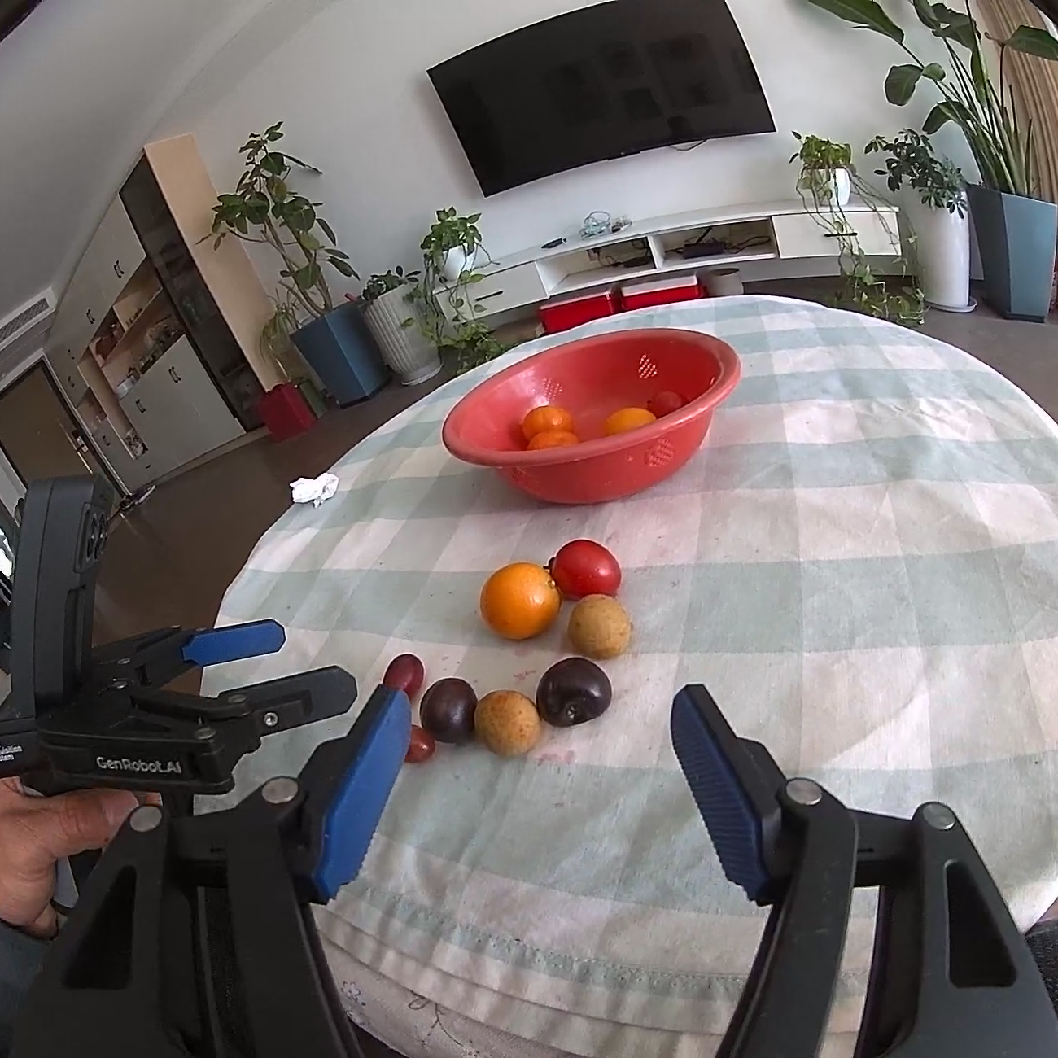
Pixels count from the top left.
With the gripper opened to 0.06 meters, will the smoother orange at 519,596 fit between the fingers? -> Yes
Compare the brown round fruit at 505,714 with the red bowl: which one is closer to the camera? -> The brown round fruit
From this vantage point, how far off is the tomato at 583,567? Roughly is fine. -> Around 0.23 meters
